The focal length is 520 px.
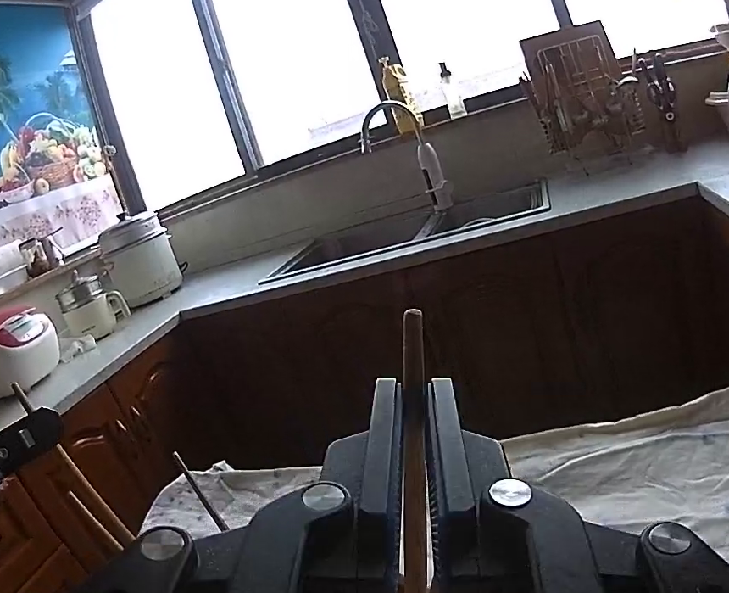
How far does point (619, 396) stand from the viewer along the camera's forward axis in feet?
3.94

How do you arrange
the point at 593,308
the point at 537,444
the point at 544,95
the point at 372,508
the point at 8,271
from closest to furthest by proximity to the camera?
the point at 372,508 < the point at 537,444 < the point at 593,308 < the point at 544,95 < the point at 8,271

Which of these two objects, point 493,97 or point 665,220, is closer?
point 665,220

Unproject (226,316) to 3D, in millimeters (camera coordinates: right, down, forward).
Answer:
(-392, 61, 1455)

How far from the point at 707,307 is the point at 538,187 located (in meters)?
0.59

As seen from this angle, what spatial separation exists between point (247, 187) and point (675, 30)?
1.74m

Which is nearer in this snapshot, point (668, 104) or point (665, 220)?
point (665, 220)

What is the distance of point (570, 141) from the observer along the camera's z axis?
1.36 m

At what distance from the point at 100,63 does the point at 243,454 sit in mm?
1918

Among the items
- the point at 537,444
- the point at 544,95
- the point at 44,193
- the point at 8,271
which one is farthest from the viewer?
the point at 44,193

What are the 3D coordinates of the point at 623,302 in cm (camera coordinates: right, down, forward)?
(59.8, 2.1, 110.9)

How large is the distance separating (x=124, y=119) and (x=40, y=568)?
201.1cm

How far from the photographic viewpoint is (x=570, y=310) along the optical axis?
3.794 ft

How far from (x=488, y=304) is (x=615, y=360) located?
13.76 inches

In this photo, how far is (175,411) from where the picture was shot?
141.4 cm

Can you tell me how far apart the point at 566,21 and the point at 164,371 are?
1.73 meters

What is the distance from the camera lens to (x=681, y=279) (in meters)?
1.04

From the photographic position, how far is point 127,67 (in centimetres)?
211.4

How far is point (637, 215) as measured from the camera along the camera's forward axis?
1022 mm

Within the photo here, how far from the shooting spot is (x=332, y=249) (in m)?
1.69

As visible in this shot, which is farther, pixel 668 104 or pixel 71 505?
pixel 668 104

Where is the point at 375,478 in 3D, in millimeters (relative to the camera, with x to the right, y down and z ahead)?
(2, 32, 89)

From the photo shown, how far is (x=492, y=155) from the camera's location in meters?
1.60
